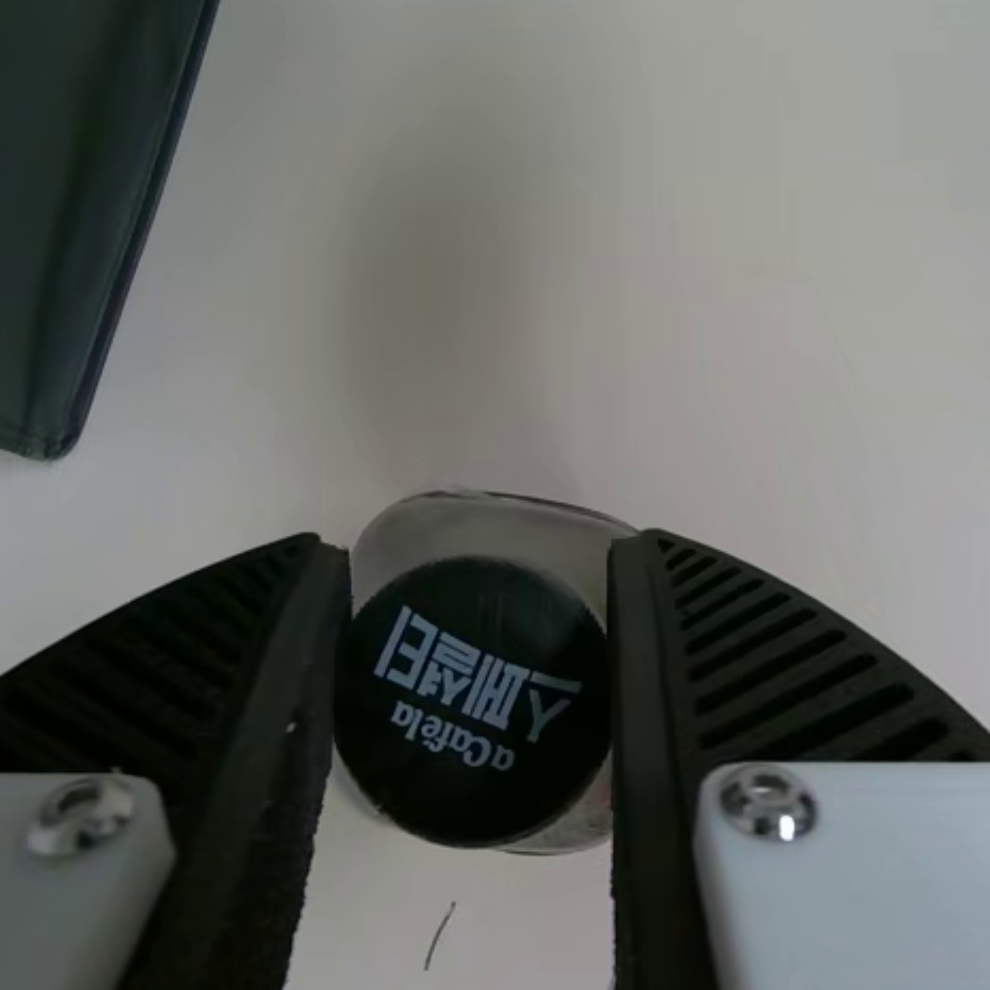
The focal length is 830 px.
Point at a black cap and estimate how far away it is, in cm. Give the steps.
Location: (475, 669)
Edge pixels: (472, 558), (472, 846)
Size in the image = 846 − 558 = 288 px
Physical size ≈ 3.9 cm
Distance from the camera = focal length × physical size / size in the image = 830 × 3.9 / 288 = 11.2 cm
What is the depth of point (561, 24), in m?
0.300
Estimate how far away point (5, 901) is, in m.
0.058
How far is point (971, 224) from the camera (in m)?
0.270
